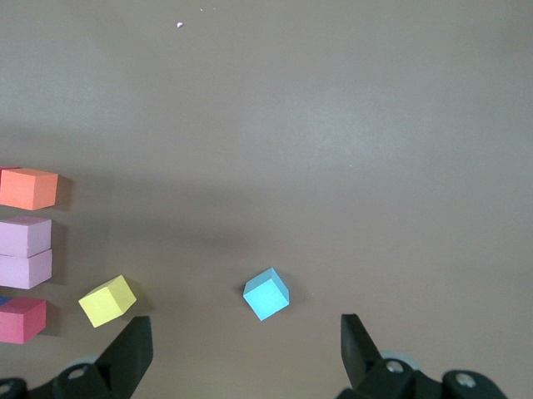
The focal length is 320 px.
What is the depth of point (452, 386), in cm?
9.3
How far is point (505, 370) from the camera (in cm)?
64.1
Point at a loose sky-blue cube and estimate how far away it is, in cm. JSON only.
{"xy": [266, 293], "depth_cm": 57.1}
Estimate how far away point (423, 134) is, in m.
0.577
